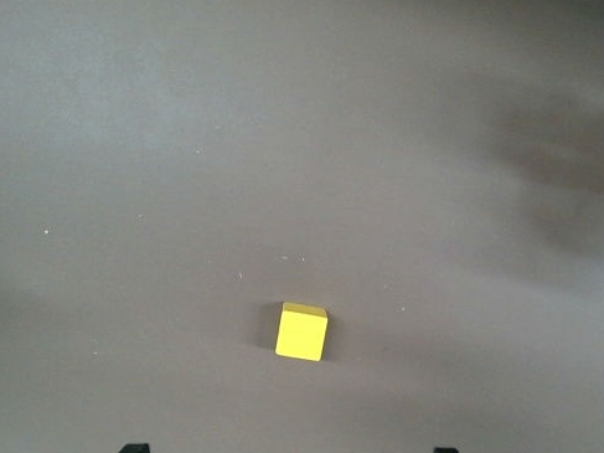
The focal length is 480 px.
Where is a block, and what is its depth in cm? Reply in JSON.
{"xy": [304, 323], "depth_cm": 51.8}
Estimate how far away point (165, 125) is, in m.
0.52
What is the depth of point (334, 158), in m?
0.54
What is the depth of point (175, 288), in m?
0.55
